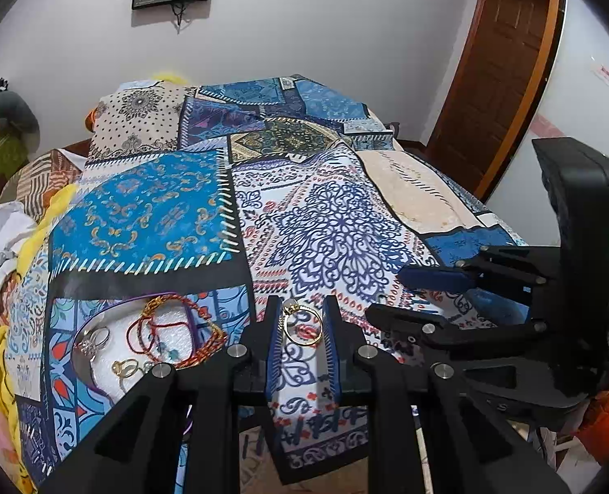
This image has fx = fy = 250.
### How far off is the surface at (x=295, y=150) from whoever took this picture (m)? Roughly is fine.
0.41

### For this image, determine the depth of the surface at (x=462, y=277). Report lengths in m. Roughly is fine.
0.14

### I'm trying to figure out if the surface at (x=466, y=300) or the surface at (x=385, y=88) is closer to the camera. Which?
surface at (x=466, y=300)

